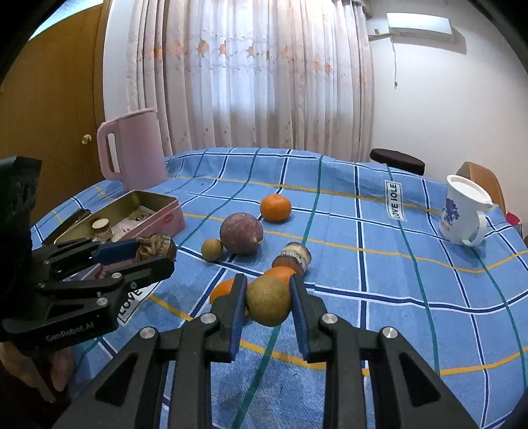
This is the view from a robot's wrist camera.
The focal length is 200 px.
If an opening were sized for the small tan round fruit seen at column 211, row 247 but the purple fruit seen at column 241, row 230 needed to pass through, would it be too narrow or too wide? too narrow
With only the camera's flash as light, would the orange seen at column 276, row 207 receive more flash light than the round brownish-green fruit seen at column 268, row 298? no
